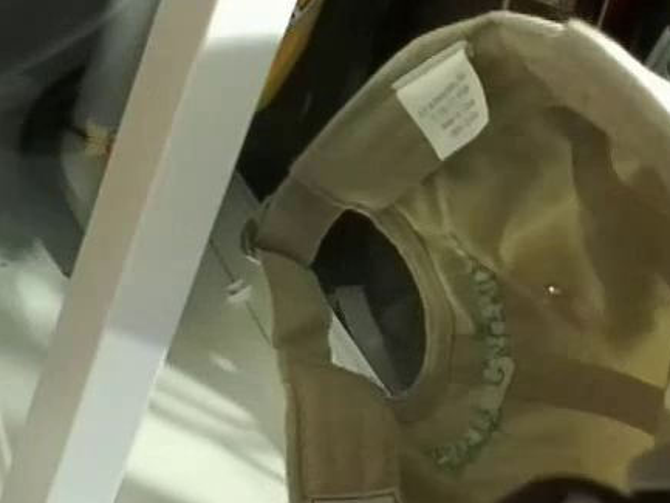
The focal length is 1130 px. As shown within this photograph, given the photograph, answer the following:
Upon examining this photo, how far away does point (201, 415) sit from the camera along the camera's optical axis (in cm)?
57.1

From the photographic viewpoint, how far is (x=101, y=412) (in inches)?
12.34

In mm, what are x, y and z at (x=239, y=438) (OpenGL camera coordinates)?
(-45, -91, -568)

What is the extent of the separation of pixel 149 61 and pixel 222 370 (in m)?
0.336

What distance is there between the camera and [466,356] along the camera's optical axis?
0.207 m

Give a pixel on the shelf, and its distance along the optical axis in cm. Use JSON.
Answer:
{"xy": [172, 181], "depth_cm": 28.8}

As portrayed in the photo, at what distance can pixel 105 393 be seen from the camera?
0.310 meters

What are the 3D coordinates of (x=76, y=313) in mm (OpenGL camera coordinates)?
(-66, -16, -316)

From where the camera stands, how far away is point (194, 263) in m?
0.300

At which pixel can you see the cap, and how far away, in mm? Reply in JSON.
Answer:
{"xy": [574, 195], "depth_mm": 188}

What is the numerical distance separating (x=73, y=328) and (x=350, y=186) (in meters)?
0.131

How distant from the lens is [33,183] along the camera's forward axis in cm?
59.7

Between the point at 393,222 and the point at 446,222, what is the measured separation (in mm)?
10

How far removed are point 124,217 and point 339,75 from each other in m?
0.386

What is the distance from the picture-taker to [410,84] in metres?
0.194

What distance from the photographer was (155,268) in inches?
11.71
